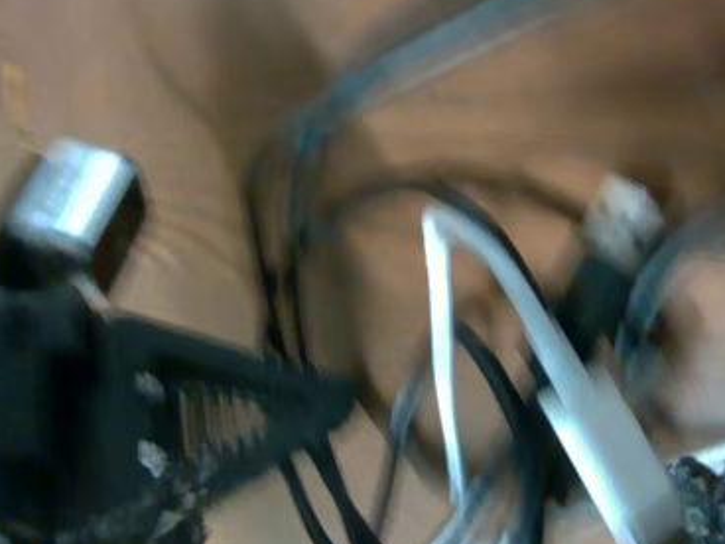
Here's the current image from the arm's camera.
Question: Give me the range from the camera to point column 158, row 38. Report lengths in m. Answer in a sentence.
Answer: From the look of it, point column 158, row 38 is 0.337 m from the camera.

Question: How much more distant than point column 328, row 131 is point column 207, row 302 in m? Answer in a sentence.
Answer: The camera's distance to point column 207, row 302 is greater than its distance to point column 328, row 131 by 0.126 m.

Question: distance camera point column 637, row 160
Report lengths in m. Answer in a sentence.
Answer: The camera is separated from point column 637, row 160 by 0.118 m.

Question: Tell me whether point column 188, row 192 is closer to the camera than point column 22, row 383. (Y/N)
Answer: N.

